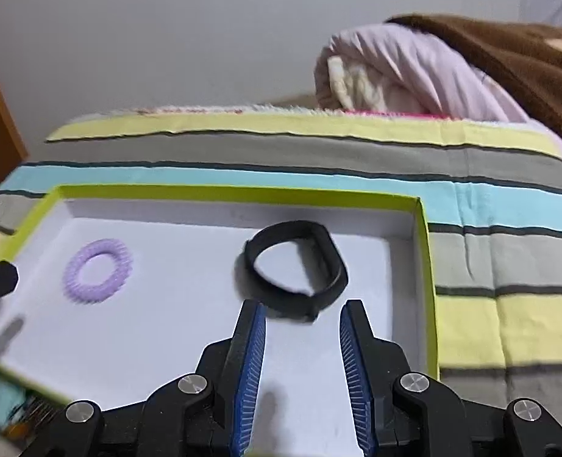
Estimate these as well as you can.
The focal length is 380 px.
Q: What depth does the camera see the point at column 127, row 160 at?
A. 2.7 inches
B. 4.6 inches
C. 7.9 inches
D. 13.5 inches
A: D. 13.5 inches
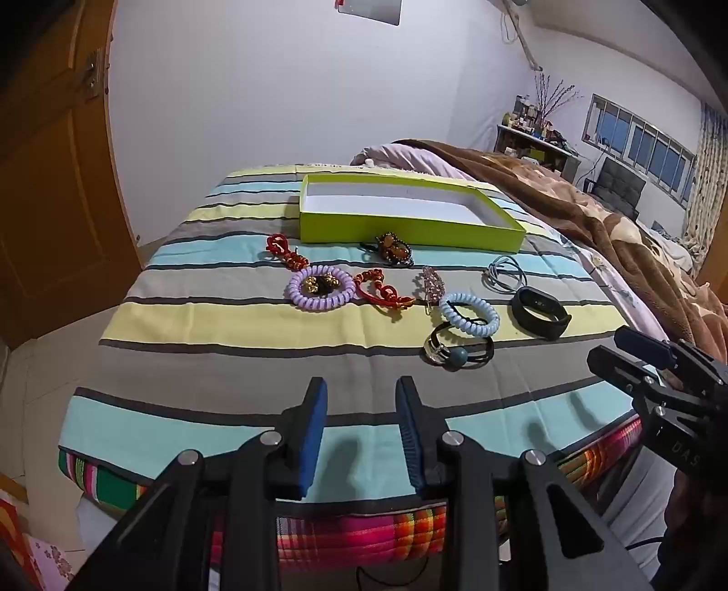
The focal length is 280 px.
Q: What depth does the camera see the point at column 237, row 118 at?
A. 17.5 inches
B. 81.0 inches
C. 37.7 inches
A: C. 37.7 inches
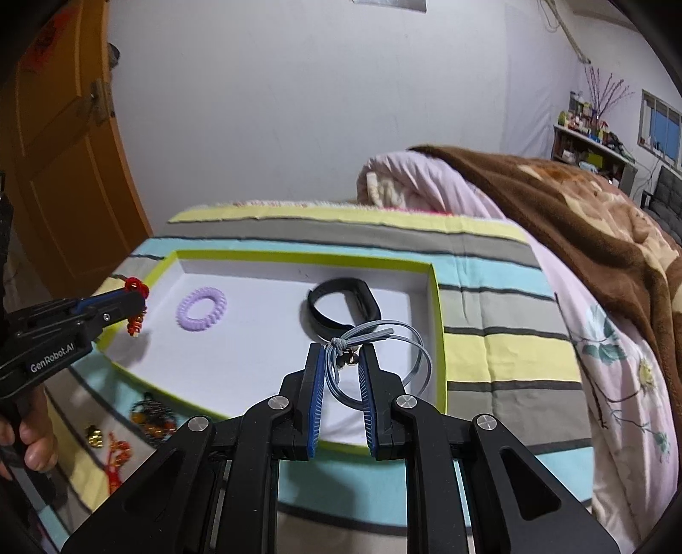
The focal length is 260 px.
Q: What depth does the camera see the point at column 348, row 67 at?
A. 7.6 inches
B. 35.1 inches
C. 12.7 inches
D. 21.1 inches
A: B. 35.1 inches
